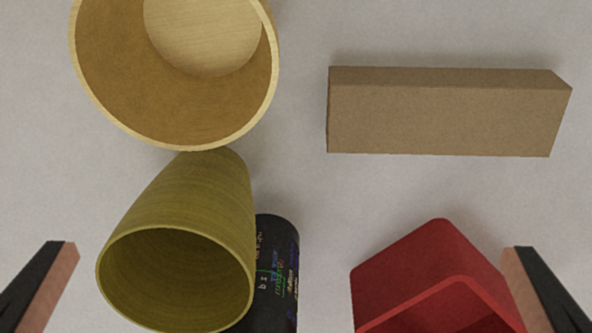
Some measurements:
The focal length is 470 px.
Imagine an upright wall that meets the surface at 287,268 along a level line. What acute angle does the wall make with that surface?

0 degrees

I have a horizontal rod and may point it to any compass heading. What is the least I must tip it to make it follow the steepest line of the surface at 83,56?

88 degrees

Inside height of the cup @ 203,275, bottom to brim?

10.5 cm

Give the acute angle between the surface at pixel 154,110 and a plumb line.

7 degrees

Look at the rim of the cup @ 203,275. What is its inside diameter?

8.1 cm

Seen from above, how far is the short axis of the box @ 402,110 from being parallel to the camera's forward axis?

0 degrees

